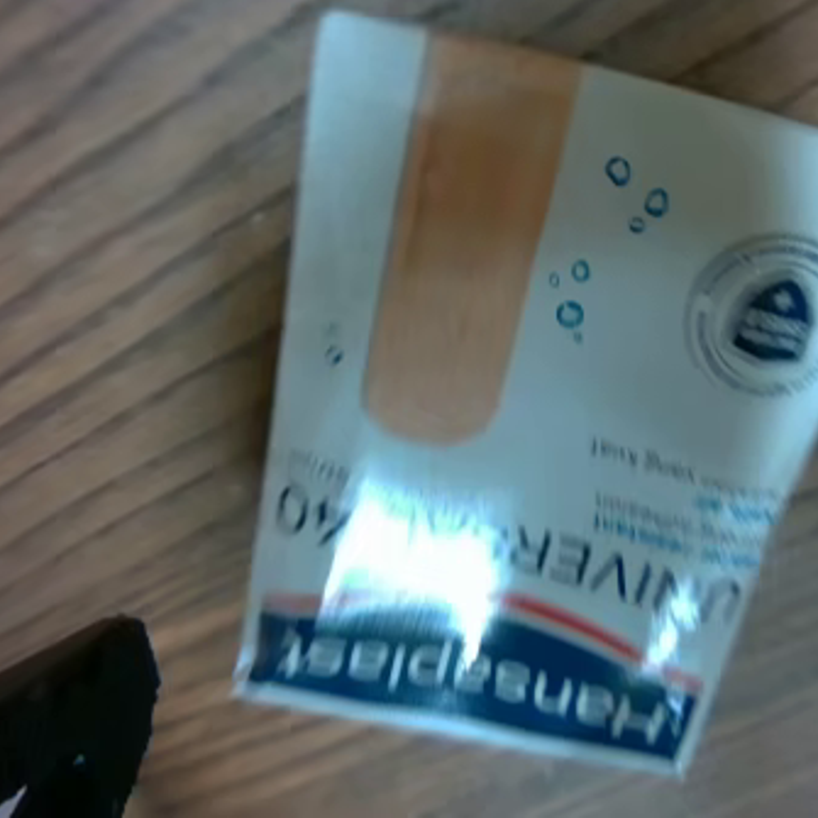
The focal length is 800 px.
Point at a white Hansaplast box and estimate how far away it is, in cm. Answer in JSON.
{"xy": [599, 247], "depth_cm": 10.3}
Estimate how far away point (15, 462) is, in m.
0.154
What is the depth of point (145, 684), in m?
0.095
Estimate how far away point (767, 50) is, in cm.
12.9
